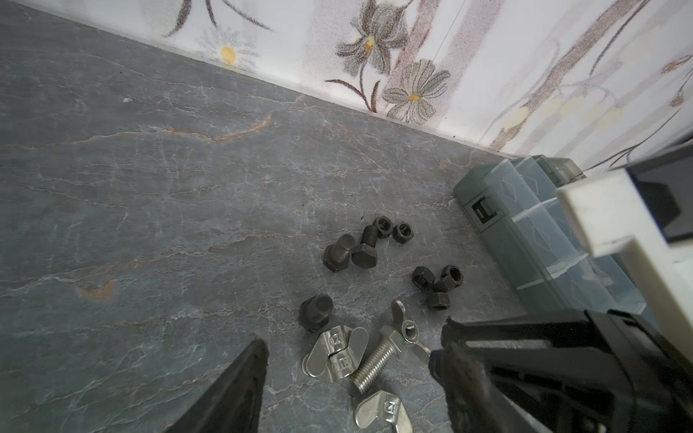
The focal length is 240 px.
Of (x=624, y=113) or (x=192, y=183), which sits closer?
(x=192, y=183)

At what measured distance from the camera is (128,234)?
0.625 ft

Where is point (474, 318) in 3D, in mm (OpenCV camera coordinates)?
(131, 107, 264)

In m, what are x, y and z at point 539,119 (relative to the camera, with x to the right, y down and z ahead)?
(0.350, -0.167, 0.459)

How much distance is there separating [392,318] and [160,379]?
0.179 metres

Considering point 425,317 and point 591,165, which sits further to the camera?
point 591,165

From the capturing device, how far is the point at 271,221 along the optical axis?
0.237 metres

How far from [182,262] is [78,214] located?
0.269 ft

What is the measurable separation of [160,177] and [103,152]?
5.0 cm

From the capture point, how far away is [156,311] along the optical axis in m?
0.173

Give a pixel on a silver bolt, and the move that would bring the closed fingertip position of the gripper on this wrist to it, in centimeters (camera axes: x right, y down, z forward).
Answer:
(375,362), offset (1.7, 5.9, 9.8)

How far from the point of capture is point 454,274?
0.277m

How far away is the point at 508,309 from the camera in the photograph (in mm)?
285

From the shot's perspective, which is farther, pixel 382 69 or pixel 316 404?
pixel 382 69

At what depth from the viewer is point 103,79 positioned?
248 millimetres

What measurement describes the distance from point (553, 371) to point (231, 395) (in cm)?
12.5

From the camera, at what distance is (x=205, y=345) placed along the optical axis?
174mm

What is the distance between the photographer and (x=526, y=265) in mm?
282
